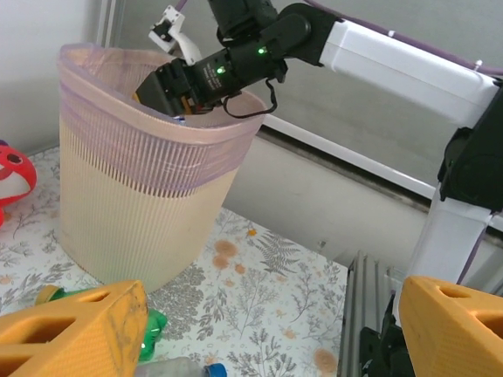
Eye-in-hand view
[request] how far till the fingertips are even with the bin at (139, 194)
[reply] 0.291 meters
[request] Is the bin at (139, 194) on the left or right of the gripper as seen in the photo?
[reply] left
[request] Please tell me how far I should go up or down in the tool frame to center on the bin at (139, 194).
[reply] 0.136 meters down
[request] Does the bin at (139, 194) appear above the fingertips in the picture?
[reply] yes
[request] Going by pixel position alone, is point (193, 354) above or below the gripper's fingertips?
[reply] below
